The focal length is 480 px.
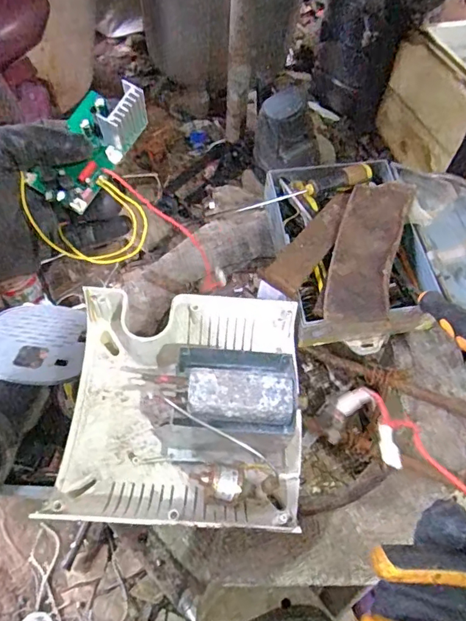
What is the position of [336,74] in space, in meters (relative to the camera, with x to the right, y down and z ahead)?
(0.259, -0.592, 1.192)

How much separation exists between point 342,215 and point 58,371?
461mm

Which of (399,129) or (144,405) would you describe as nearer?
(144,405)

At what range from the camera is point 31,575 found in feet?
2.36

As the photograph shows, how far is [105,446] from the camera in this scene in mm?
457

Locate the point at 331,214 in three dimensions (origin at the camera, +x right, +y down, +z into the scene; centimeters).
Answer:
(11.3, -11.0, 54.7)

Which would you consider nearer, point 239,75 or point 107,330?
point 107,330

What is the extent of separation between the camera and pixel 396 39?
1.02m

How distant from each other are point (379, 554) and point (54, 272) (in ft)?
2.78

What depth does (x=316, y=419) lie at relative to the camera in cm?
84.0

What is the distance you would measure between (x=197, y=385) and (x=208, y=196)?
2.534 ft

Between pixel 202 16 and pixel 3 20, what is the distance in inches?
22.72

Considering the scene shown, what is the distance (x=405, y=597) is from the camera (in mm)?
232

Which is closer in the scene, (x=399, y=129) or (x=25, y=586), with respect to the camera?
(x=25, y=586)

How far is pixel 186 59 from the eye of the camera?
49.42 inches

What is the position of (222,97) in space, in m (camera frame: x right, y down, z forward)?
(-0.025, -0.521, 1.163)

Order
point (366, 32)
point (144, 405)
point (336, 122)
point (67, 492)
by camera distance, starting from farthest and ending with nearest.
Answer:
1. point (336, 122)
2. point (366, 32)
3. point (144, 405)
4. point (67, 492)

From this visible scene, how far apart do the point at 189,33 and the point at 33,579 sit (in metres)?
1.26

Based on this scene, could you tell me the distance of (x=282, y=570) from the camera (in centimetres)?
41.9

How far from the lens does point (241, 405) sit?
15.50 inches

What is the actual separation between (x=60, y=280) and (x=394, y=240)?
2.189ft

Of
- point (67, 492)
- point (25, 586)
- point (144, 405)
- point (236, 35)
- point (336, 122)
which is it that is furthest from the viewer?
point (336, 122)

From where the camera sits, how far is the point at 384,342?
52.1cm
